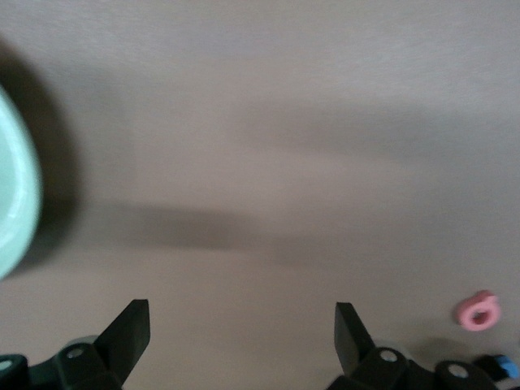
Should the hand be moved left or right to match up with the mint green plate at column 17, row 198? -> Left
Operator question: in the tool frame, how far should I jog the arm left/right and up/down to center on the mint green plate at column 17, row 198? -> 158 millimetres left; 57 millimetres up
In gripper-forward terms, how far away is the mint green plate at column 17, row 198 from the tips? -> 55 millimetres
